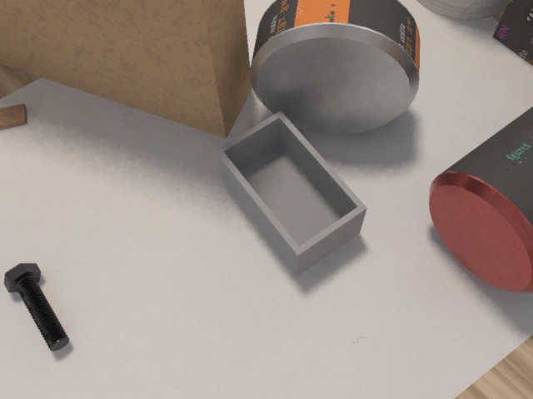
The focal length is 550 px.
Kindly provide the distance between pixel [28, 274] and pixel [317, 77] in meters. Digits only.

0.173

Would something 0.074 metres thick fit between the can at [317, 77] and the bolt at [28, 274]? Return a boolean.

True

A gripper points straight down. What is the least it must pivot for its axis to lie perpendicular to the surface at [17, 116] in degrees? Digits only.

1

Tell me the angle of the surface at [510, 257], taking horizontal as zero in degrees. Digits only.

90

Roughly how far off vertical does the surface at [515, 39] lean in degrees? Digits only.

0

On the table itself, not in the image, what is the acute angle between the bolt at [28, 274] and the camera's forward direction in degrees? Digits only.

32

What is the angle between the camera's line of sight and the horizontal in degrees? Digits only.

63

